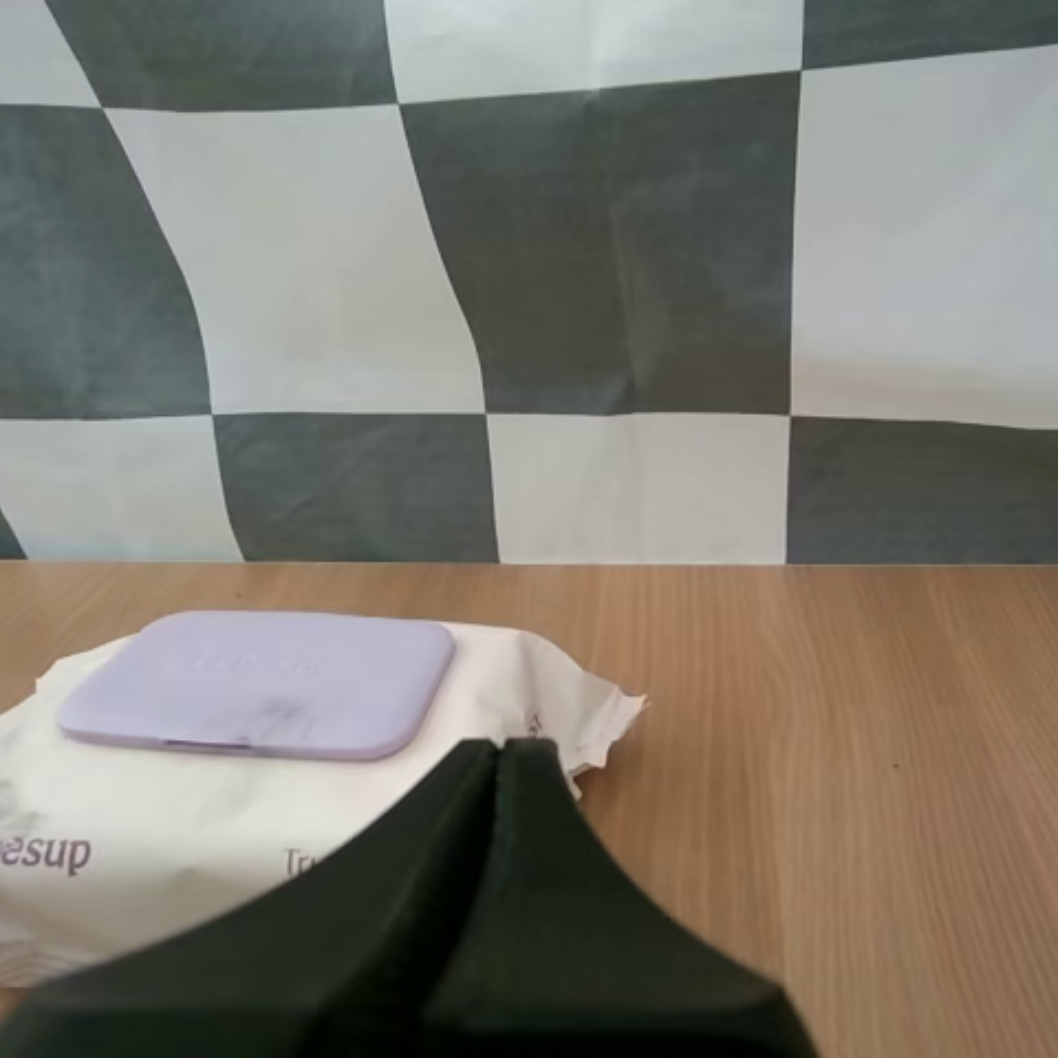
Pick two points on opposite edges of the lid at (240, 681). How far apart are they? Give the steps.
True size ≈ 10.7 cm
Endpoints: (96, 672), (435, 694)
Apparent size = √((435 − 96)² + (694 − 672)²) = 340 px
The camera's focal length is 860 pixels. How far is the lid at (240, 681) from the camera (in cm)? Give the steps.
Distance = focal length × true size / apparent size = 860 × 10.7 / 340 = 27.1 cm
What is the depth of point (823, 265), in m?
0.362
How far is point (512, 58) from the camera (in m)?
0.328
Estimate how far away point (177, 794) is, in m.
0.231
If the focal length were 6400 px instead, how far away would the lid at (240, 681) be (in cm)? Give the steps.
Distance = focal length × true size / apparent size = 6400 × 10.7 / 340 = 201.4 cm
